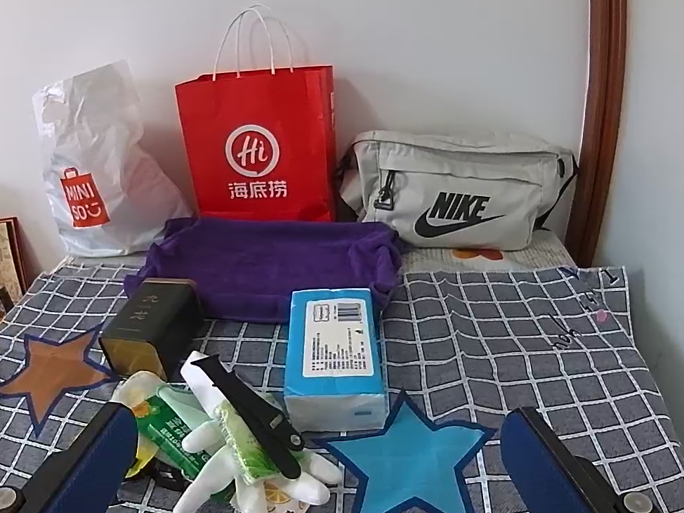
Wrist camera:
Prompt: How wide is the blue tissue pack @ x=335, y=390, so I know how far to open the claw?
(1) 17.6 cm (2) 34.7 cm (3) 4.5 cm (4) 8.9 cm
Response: 4

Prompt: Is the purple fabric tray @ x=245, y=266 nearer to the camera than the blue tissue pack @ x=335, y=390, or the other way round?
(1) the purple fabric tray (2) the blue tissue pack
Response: 2

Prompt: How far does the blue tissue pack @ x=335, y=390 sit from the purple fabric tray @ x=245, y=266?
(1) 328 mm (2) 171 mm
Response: 1

